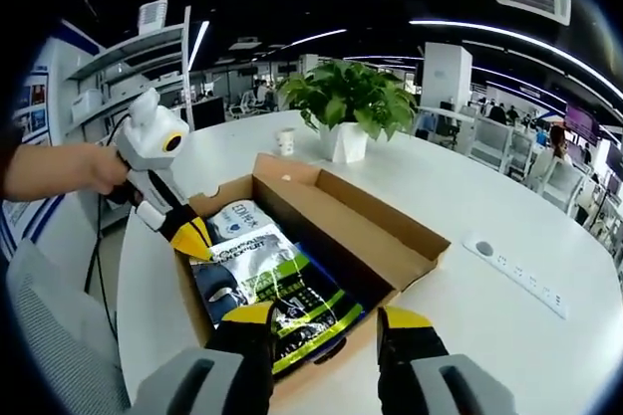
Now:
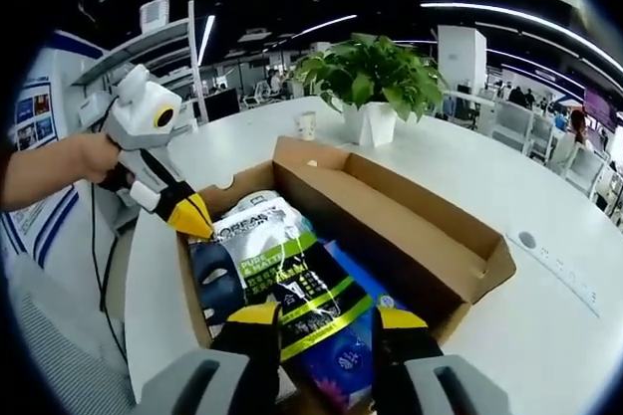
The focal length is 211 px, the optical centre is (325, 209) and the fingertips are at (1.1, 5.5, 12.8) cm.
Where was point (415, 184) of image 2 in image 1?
[375, 199]
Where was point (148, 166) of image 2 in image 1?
[154, 187]
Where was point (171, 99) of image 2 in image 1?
[180, 126]
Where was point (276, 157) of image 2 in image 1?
[255, 172]
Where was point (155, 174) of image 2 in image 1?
[161, 195]
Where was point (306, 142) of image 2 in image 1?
[282, 159]
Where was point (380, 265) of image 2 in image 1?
[332, 263]
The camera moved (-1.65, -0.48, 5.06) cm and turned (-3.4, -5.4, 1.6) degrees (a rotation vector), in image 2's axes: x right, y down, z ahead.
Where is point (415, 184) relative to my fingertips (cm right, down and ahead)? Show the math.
Same point in image 1: (375, 199)
Lens distortion: too large to triangulate
Depth ≈ 28.7 cm
Right of the camera ≈ 13.1 cm
Down from the camera ≈ -3.6 cm
From the fingertips = (right, down, depth) - fingertips = (13.1, -3.6, 28.7) - (1.1, 5.5, 12.8) = (12.0, -9.1, 15.9) cm
Between the fingers? no
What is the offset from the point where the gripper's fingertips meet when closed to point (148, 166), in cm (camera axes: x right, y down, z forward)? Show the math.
Same point in image 1: (154, 187)
Lens distortion: too large to triangulate
Depth ≈ 15.6 cm
Right of the camera ≈ -18.2 cm
Down from the camera ≈ -4.4 cm
From the fingertips = (right, down, depth) - fingertips = (-18.2, -4.4, 15.6) - (1.1, 5.5, 12.8) = (-19.3, -9.9, 2.8) cm
Between the fingers? no
